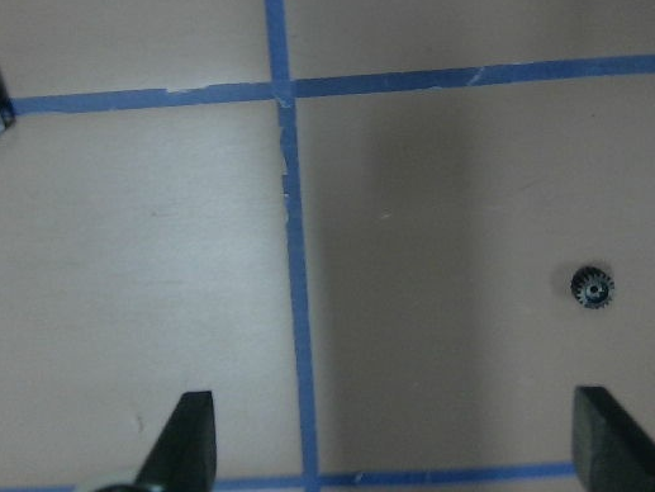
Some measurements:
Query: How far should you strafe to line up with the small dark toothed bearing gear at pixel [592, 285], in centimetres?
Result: Right 12.7 centimetres.
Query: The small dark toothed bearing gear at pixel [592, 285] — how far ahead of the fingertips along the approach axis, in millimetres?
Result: About 174 millimetres.
